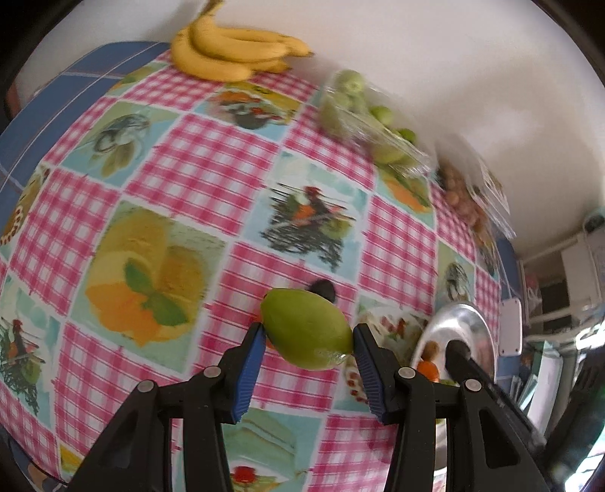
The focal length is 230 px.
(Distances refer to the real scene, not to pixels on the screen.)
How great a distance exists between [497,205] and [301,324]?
0.401 metres

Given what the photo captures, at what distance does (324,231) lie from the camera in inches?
8.84

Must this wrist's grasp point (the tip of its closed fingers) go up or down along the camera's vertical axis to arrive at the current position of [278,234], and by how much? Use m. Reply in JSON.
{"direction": "up", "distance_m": 0.063}

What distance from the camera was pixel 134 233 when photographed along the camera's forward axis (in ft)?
0.500

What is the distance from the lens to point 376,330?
0.217 metres

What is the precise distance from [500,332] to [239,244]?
0.492 meters

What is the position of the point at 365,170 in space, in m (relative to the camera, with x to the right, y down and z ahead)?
(0.075, -0.121, 0.271)

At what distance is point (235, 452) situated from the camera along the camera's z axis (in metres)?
0.135

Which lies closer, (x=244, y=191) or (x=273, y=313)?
(x=273, y=313)

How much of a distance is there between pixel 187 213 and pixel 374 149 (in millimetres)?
238

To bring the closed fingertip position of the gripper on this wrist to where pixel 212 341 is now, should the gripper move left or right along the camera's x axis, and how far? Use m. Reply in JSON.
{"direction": "left", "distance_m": 0.070}

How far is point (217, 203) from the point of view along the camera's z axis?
18.9cm

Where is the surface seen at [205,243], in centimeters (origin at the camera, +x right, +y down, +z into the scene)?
(-8.3, -1.9, 17.6)

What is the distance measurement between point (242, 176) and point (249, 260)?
0.085 m

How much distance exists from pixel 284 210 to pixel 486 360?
0.361 meters

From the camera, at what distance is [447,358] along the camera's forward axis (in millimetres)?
148

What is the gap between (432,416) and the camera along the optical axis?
0.049m

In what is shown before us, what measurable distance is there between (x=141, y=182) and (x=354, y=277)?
22.4 cm

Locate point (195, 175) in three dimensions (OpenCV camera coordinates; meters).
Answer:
(-0.103, -0.084, 0.186)

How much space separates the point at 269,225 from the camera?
0.203m

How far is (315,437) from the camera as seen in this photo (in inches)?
6.43

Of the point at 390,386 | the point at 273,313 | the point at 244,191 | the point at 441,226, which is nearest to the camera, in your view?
the point at 390,386

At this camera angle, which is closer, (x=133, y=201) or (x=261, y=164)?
(x=133, y=201)

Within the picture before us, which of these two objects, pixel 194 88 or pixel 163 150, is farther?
pixel 194 88

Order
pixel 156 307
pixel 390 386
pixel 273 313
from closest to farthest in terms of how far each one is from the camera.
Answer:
1. pixel 390 386
2. pixel 273 313
3. pixel 156 307

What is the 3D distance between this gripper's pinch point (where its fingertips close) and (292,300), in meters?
0.031

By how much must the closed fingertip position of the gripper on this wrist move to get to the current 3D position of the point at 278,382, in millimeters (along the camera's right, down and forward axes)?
(-23, 58, 38)
